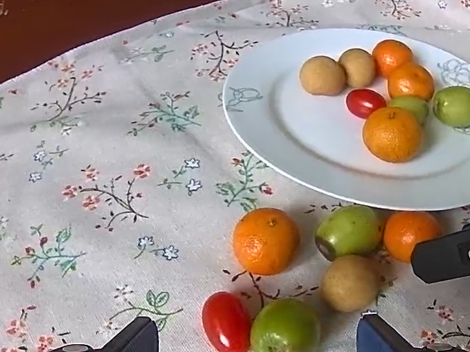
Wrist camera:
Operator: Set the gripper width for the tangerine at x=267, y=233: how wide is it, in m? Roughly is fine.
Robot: 0.03 m.
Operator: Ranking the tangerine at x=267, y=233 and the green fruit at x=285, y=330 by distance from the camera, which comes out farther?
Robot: The tangerine.
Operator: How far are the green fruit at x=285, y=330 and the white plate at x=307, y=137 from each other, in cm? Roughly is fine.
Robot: 14 cm.
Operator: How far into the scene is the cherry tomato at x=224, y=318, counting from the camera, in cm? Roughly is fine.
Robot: 20 cm.
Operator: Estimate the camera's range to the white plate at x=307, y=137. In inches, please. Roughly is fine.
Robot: 12 in.
